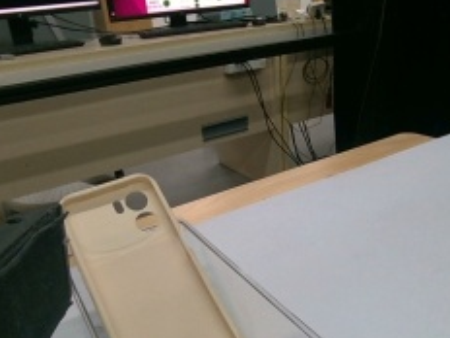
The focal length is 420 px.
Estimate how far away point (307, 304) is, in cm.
35.1
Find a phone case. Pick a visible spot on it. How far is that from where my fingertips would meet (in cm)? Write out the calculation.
Where the fingertips would meet: pixel (256, 221), depth: about 11.4 cm
Phone case: pixel (169, 325), depth: about 29.4 cm
Forward = object depth - fingertip depth = 29.4 - 11.4 = 18.0 cm
Right of the fingertips: about -4.5 cm
Down from the fingertips: about 8.5 cm
Total distance = sqrt(forward^2 + right^2 + down^2) = sqrt(18.0^2 + (-4.5)^2 + 8.5^2) = 20.4 cm
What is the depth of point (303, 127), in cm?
193.6
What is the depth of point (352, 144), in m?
1.705
